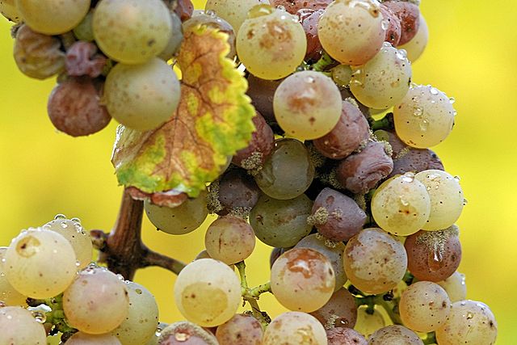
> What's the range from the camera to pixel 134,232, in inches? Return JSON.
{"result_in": 11.1}
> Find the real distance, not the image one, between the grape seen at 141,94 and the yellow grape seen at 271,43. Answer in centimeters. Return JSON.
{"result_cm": 3.1}
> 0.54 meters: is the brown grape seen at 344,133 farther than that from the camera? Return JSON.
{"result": false}
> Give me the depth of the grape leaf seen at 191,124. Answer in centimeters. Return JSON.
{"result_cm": 21.3}
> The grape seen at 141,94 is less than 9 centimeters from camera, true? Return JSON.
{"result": false}
